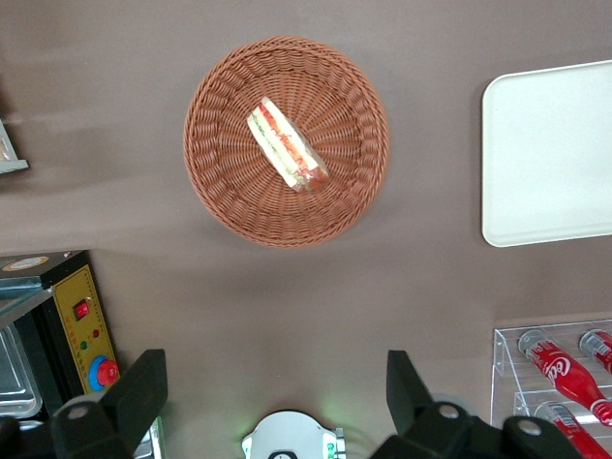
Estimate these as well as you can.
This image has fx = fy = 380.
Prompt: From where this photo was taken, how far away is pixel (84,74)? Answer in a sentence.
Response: From where the picture was taken, pixel (84,74) is about 22.2 inches away.

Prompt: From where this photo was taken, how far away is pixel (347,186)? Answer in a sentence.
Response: From where the picture was taken, pixel (347,186) is about 22.9 inches away.

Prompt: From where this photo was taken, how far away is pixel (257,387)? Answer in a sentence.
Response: From where the picture was taken, pixel (257,387) is about 28.2 inches away.

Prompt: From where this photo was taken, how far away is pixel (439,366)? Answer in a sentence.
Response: From where the picture was taken, pixel (439,366) is about 27.3 inches away.

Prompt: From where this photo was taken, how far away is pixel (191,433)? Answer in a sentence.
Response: From where the picture was taken, pixel (191,433) is about 29.6 inches away.

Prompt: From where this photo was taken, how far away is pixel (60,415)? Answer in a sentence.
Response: From where the picture was taken, pixel (60,415) is about 4.0 inches away.

